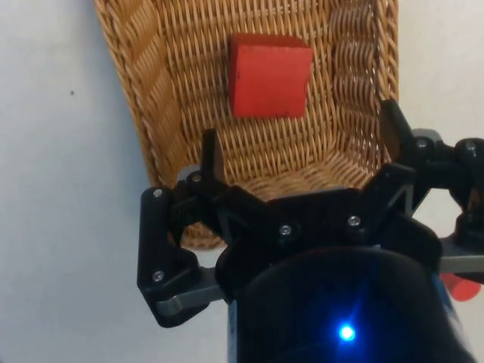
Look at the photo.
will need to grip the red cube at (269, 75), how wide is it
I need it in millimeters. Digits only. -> 57
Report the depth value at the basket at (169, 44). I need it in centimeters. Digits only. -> 35.1
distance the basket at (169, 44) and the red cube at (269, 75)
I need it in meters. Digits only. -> 0.086
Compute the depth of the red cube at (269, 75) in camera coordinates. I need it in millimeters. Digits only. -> 320
